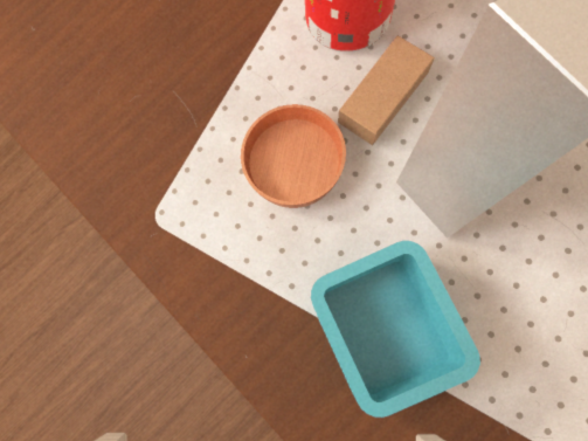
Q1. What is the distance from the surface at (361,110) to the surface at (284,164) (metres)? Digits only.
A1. 0.066

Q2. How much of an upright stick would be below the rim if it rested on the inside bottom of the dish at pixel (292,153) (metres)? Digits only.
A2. 0.016

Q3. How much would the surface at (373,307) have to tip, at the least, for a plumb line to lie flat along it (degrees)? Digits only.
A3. 90

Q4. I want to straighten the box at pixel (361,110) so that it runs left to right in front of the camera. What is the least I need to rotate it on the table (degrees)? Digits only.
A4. 53

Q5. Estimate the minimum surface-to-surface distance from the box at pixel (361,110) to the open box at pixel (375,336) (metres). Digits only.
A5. 0.080

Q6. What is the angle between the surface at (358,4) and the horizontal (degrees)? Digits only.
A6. 90

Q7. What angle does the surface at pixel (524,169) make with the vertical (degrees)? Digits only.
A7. 0

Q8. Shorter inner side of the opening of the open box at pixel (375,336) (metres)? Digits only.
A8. 0.060

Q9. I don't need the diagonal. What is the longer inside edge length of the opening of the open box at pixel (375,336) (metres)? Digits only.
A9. 0.073

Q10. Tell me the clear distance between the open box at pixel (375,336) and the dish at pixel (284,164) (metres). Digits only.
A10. 0.052

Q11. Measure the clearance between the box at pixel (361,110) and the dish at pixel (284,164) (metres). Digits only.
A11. 0.008

